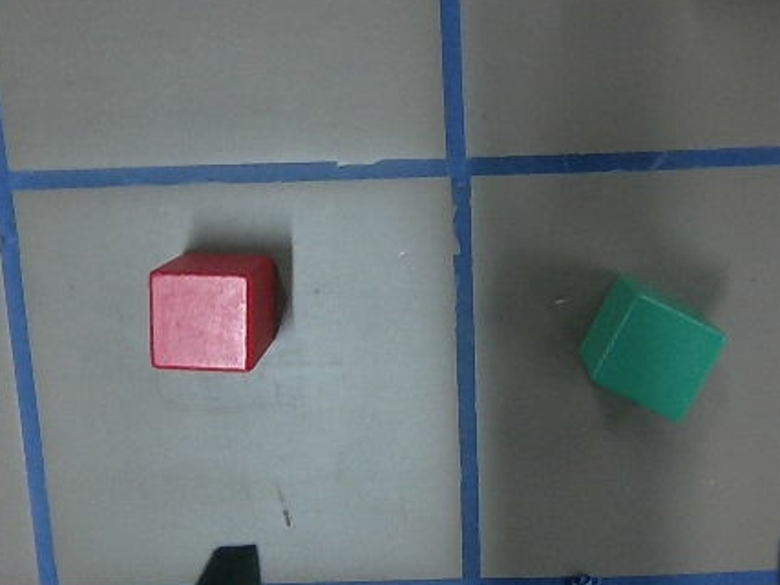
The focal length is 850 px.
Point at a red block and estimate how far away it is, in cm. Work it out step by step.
Location: (212, 298)
Edge pixels: (150, 311), (276, 311)
Apparent size = 276 - 150 = 126 px
True size ≈ 6.4 cm
Depth = focal length · true size / apparent size = 850 · 6.4 / 126 = 43.2 cm
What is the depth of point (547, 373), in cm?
45.9
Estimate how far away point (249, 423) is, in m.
0.466
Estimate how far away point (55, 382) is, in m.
0.462
